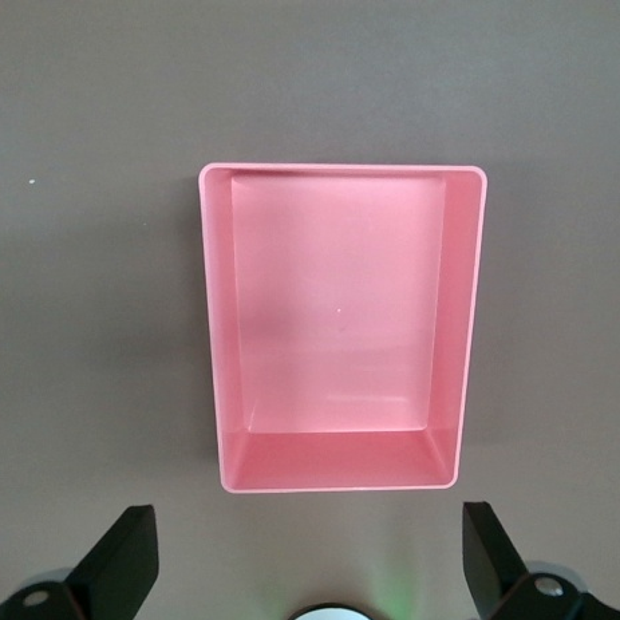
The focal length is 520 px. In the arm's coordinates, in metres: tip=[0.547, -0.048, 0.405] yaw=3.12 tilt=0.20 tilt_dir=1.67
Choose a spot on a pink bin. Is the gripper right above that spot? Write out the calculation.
Pink bin: pixel (343, 267)
Going straight down, the gripper lands at: (320, 259)
Offset right in the picture ≈ 0.025 m
Offset up in the picture ≈ -0.009 m
Picture right, in the arm's axes = (cos(yaw), sin(yaw)) = (cos(3.12), sin(3.12)) = (-1.000, 0.022)
Picture up, in the arm's axes = (-sin(yaw), cos(yaw)) = (-0.022, -1.000)
Move = offset right × picture right + offset up × picture up = 0.025 × (-1.000, 0.022) + (-0.009) × (-0.022, -1.000) = (-0.025, 0.010) m
Target = tip + move = (0.547, -0.048) + (-0.025, 0.010) = (0.522, -0.038) m
Length of the move = √((-0.025)² + 0.010²) = 0.027 m
Lined up (within 0.02 m)? 0.027 ≥ 0.02, so no
